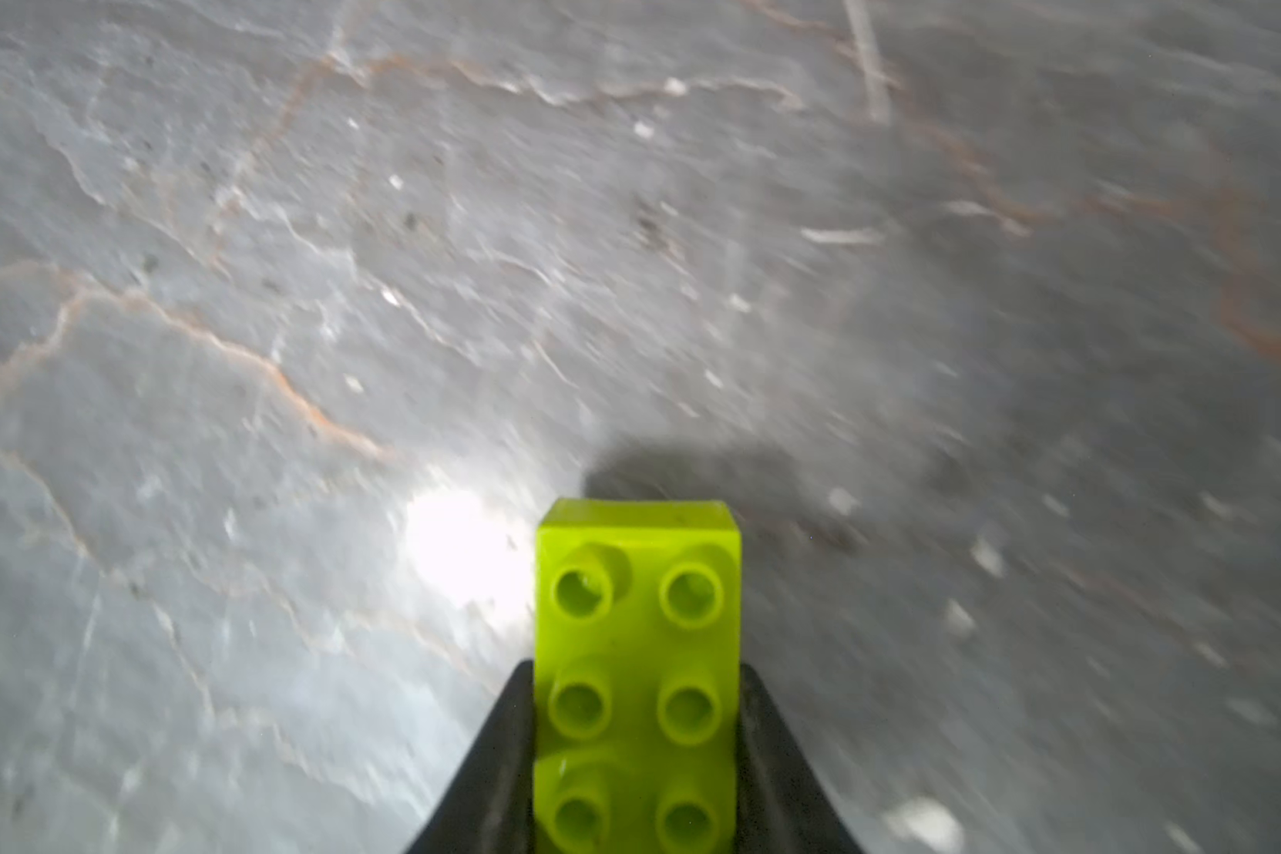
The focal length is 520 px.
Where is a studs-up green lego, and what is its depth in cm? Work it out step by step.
Position in the image: (637, 563)
Edges: (535, 676), (738, 679)
Size in pixels = sqrt((738 - 535)**2 + (679 - 676)**2) = 203 px
Actual size ~ 3.1 cm
Depth = focal length * actual size / size in pixels = 520 * 3.1 / 203 = 7.9 cm
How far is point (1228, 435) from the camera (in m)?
0.093
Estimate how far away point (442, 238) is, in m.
0.107
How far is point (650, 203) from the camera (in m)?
0.102
